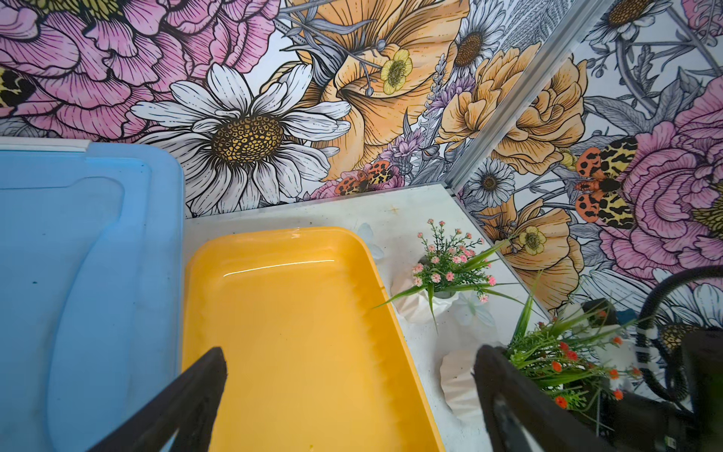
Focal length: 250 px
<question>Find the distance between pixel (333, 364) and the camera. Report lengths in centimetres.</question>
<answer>35.4 centimetres</answer>
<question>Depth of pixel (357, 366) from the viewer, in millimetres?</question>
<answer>361 millimetres</answer>
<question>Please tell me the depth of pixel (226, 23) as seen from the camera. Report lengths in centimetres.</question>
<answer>27.5 centimetres</answer>
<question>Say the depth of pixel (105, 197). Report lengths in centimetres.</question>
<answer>21.3 centimetres</answer>
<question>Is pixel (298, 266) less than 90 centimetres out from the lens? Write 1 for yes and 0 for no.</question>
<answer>1</answer>
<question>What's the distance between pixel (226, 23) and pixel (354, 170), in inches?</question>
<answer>12.7 inches</answer>
